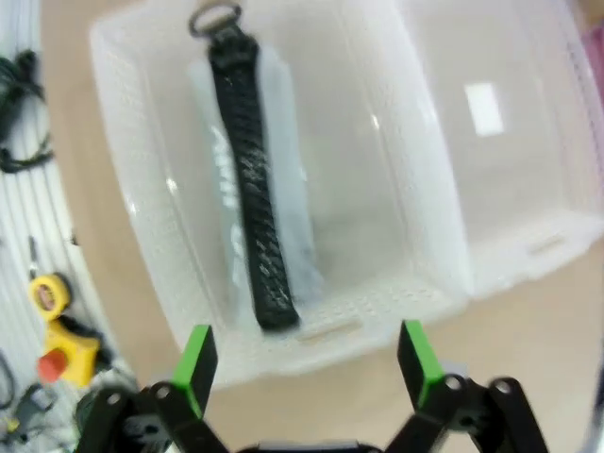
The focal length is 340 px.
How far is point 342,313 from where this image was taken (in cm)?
27.5

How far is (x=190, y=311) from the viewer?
252mm

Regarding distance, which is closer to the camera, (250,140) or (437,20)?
(250,140)

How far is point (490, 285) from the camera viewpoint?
0.239 meters

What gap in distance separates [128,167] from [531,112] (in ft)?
1.271

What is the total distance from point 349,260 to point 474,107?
194 mm

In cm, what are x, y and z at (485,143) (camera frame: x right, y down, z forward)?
(18.1, -8.8, 29.8)

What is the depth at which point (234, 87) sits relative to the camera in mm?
189

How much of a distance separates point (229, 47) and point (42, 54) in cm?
24.1

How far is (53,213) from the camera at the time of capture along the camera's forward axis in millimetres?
402

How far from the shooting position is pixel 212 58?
19.5 centimetres

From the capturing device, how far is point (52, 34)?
24.5 centimetres

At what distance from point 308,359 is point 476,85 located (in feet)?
0.970

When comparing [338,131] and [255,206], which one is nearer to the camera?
[255,206]

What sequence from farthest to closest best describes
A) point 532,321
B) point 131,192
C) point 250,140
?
point 532,321 → point 131,192 → point 250,140

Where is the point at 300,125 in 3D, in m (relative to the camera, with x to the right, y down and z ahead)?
(-0.002, -0.092, 0.283)

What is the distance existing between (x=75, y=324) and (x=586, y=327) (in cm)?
73.5

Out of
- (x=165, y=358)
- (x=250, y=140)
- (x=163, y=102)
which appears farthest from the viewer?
(x=165, y=358)

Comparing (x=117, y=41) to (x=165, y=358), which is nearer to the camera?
(x=117, y=41)

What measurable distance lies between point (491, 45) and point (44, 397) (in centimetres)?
79.9

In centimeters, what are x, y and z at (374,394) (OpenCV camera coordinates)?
(7.5, 17.0, 32.7)

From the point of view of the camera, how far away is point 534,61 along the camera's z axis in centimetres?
28.5

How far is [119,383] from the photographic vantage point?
0.435 meters
